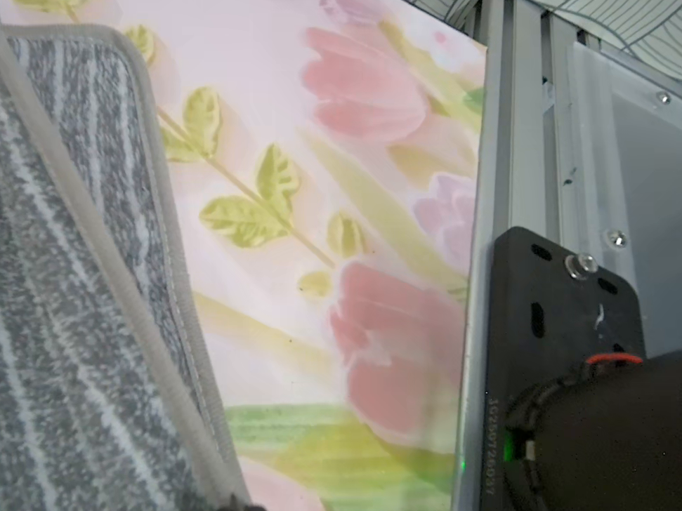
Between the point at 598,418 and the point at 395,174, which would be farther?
the point at 395,174

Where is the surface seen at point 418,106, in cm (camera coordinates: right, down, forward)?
(3.7, -7.3, 26.4)

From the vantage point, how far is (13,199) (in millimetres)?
128

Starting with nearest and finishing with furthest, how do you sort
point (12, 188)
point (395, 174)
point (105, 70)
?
1. point (12, 188)
2. point (105, 70)
3. point (395, 174)

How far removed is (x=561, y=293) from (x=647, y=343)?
5.5cm

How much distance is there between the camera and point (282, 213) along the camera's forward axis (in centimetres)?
19.1

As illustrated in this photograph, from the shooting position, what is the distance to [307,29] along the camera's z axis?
25.3cm

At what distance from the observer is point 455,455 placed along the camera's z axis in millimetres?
178

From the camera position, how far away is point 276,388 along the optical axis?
156 millimetres

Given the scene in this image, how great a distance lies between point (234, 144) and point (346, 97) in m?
0.071

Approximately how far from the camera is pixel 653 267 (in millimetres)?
280

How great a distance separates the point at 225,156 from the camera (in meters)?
0.190

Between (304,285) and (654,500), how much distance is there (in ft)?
0.369

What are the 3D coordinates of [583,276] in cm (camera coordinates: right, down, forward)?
(10.3, 0.9, 23.7)

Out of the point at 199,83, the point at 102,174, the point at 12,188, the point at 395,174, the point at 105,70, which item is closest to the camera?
the point at 12,188

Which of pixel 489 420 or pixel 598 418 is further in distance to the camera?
pixel 489 420

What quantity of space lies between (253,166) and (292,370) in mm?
82

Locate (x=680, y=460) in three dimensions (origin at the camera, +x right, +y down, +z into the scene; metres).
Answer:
(0.081, 0.048, 0.136)

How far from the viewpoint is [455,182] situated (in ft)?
0.814

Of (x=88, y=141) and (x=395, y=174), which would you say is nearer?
(x=88, y=141)

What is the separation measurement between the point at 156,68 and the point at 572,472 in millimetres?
204

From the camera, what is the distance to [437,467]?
0.172 metres

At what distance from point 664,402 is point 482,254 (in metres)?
0.099
